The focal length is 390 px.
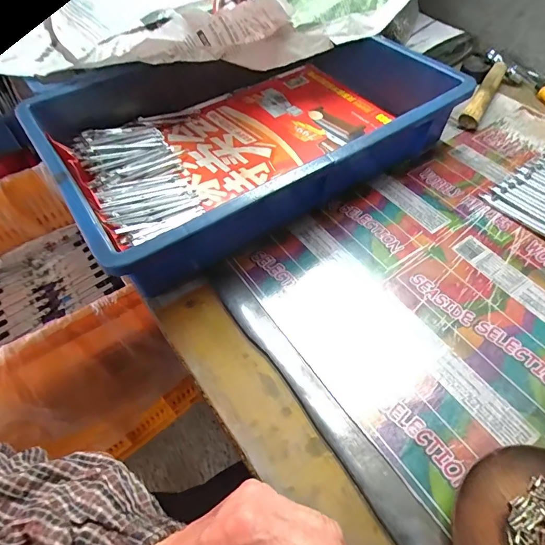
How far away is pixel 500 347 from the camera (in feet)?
1.06

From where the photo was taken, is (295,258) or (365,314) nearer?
(365,314)

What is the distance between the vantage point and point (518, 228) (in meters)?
0.40

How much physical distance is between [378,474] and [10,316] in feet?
2.21

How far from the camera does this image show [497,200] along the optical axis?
1.357 feet

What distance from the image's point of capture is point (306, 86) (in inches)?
22.44

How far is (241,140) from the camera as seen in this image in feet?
1.60

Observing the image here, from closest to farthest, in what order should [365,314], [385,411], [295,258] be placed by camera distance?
[385,411]
[365,314]
[295,258]

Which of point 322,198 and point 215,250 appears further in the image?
point 322,198

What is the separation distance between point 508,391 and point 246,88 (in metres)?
0.48

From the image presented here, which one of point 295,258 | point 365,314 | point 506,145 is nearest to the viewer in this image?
point 365,314

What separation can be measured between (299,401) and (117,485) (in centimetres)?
13.5

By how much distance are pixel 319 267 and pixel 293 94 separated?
33.0 centimetres

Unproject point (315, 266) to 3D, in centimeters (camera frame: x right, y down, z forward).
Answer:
(4.2, -0.6, 37.9)

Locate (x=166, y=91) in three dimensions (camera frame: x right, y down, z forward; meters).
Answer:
(-0.136, -0.234, 0.502)

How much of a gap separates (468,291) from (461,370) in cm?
8.0

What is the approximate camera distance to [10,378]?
1.579 feet

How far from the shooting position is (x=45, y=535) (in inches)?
8.36

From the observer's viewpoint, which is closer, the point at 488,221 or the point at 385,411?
the point at 385,411

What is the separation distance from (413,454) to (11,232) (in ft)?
2.50

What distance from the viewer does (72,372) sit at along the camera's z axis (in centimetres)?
55.8

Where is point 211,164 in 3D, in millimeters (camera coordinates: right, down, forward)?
(-74, -130, 468)

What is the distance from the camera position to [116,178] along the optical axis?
438 millimetres
